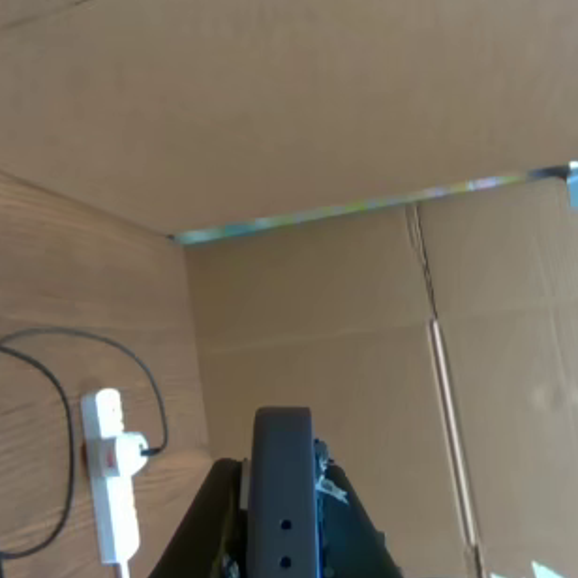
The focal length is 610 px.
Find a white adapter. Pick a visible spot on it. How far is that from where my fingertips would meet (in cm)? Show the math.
Where the fingertips would meet: at (281, 491), depth ≈ 9.5 cm
White adapter: at (117, 445), depth ≈ 72.6 cm
Forward = object depth - fingertip depth = 72.6 - 9.5 = 63.1 cm
Right of the fingertips ≈ -20.2 cm
Down from the fingertips ≈ 17.0 cm
Total distance = √(forward² + right² + down²) = √(63.1² + (-20.2)² + 17.0²) = 68.4 cm
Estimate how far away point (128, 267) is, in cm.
94.2
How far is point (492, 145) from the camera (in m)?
0.81
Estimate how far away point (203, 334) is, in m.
1.14
